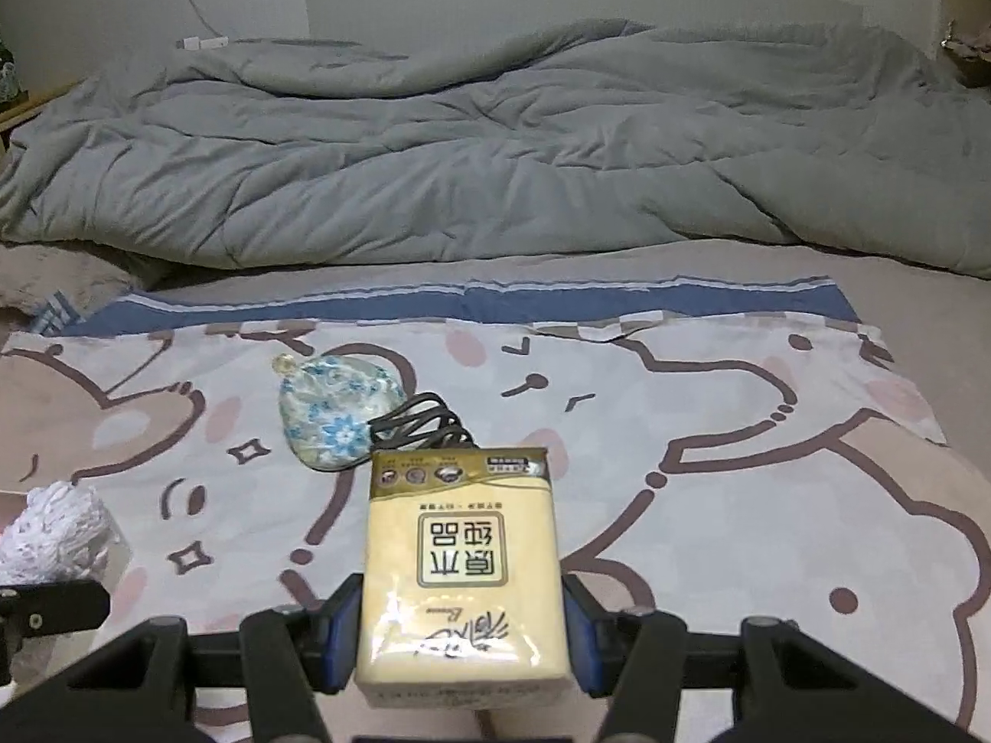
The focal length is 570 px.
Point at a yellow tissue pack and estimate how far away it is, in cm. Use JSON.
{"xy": [461, 589], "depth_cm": 12.6}
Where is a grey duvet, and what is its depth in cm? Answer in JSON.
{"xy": [589, 137], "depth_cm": 61.6}
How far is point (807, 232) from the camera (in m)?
0.591
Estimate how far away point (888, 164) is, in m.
0.581
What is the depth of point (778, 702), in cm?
6.0
